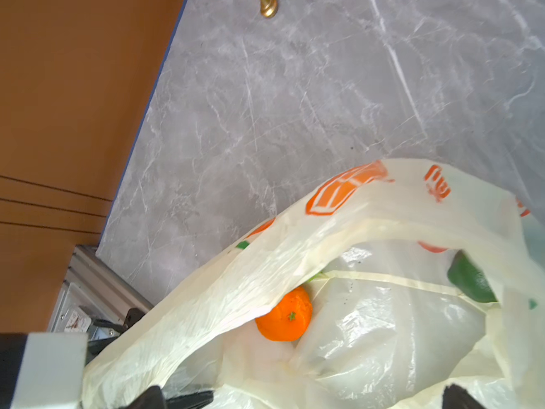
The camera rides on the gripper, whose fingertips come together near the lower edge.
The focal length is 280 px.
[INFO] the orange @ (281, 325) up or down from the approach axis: down
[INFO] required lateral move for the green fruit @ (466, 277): right
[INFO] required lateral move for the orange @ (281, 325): left
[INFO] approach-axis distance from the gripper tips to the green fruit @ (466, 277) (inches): 6.6
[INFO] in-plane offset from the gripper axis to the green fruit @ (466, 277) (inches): right 6.2, down 2.6
